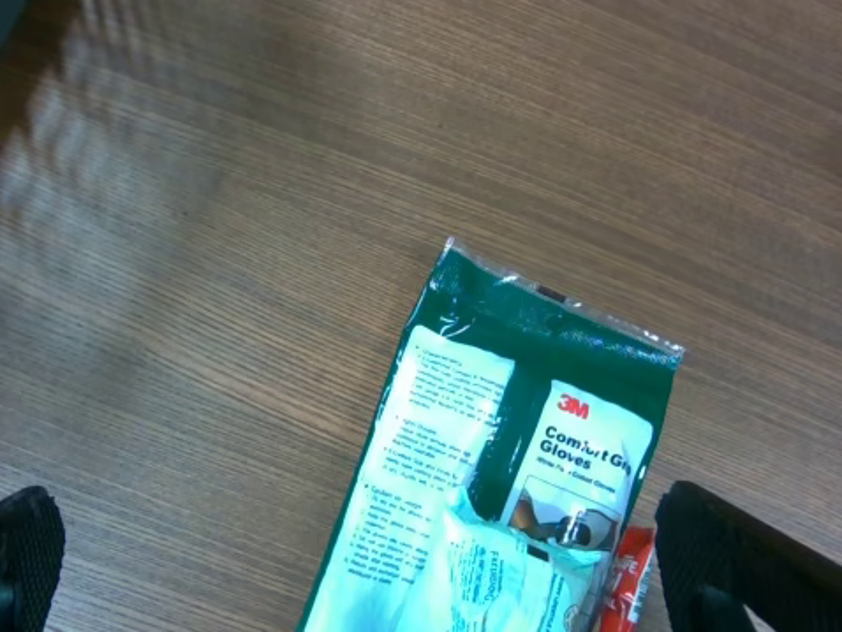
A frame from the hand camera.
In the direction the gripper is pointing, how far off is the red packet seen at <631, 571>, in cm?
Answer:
10.4cm.
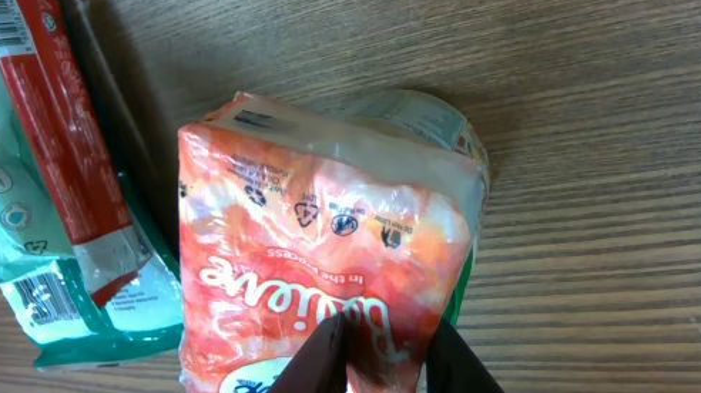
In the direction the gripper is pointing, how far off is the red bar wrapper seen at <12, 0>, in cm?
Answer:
12.3cm.
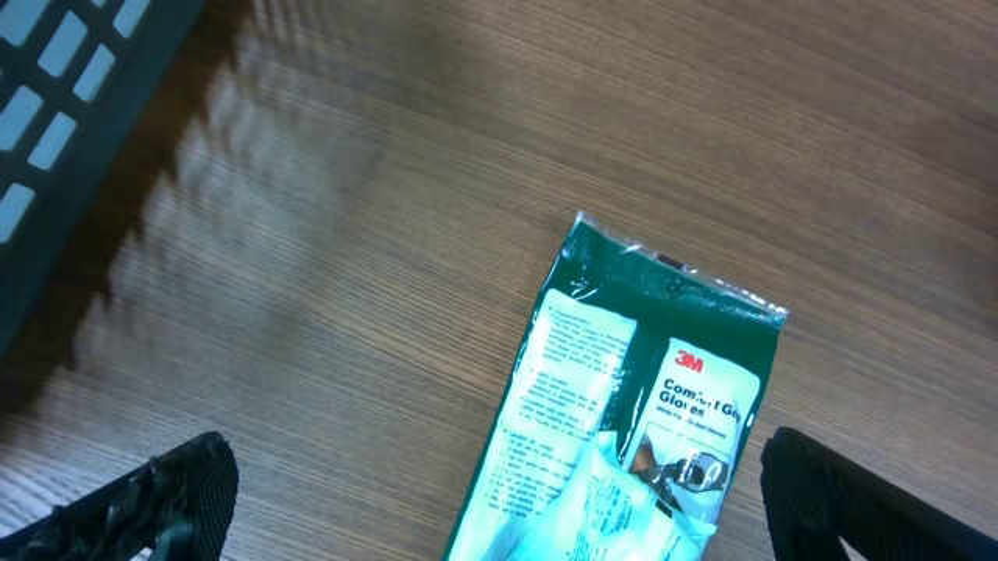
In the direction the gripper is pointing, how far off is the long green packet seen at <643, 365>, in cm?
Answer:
15.1cm.
